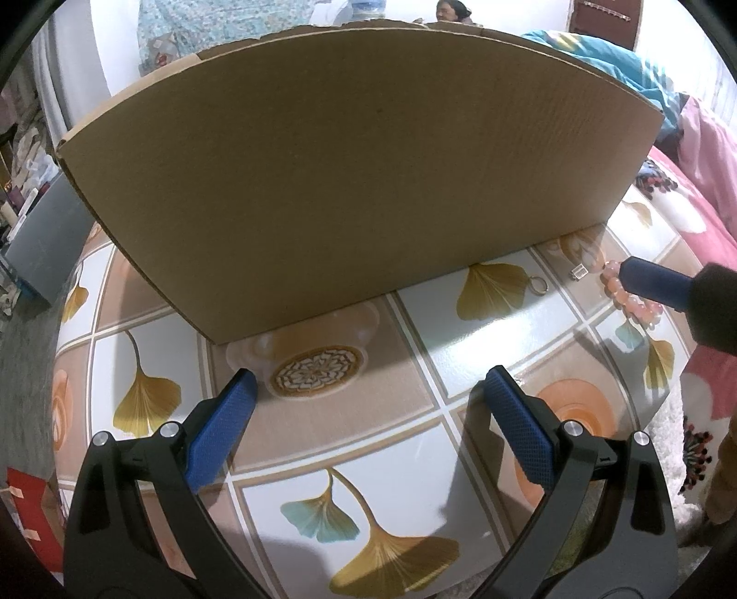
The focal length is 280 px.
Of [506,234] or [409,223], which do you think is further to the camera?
[506,234]

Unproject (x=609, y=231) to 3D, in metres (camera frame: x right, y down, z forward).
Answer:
(0.199, -0.052, 0.169)

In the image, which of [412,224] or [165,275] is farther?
[412,224]

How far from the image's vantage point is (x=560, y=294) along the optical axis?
0.455 feet

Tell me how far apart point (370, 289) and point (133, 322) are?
148 mm

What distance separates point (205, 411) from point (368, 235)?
0.082 m

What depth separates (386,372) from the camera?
0.388 ft

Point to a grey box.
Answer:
[46, 243]

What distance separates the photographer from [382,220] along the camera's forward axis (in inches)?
3.68

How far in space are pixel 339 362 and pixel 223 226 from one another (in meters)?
0.075

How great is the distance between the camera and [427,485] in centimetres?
9.1

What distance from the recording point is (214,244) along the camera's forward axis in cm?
7.6

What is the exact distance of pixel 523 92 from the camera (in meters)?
0.060

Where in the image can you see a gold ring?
[538, 284]

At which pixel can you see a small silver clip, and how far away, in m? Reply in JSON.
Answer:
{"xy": [578, 272], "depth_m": 0.147}

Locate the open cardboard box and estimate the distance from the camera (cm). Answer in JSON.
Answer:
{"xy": [359, 170], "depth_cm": 7.3}

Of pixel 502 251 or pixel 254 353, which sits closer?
pixel 254 353

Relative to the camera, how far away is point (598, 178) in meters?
0.113

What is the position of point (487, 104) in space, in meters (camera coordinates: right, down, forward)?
(0.033, -0.054, 0.063)

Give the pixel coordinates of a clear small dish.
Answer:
(318,355)

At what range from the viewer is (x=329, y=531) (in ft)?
0.264

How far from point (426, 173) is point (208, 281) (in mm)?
81

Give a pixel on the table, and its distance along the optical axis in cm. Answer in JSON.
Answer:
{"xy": [415, 442], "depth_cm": 10.1}
